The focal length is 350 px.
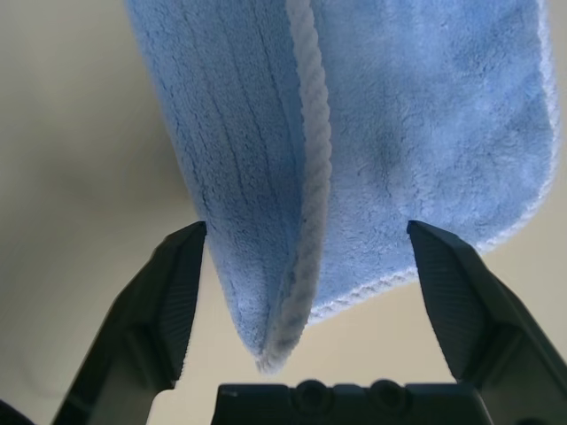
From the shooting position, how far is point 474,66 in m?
0.16

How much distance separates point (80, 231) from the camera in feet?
0.49

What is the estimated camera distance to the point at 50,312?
0.15 m

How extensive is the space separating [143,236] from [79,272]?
0.03 m

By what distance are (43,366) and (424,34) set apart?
22.8 centimetres

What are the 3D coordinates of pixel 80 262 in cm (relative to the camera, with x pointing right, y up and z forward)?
(-8.8, -2.2, 15.3)

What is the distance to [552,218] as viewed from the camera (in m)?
0.19

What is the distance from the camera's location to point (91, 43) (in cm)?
13.3

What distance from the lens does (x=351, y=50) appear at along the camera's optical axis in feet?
0.48

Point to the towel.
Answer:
(399, 114)

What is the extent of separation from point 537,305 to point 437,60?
15.4 centimetres

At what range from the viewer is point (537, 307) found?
0.663ft

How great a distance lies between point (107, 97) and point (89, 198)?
0.04m

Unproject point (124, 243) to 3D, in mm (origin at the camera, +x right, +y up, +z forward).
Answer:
(-68, -14, 154)

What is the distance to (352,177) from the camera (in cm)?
15.1
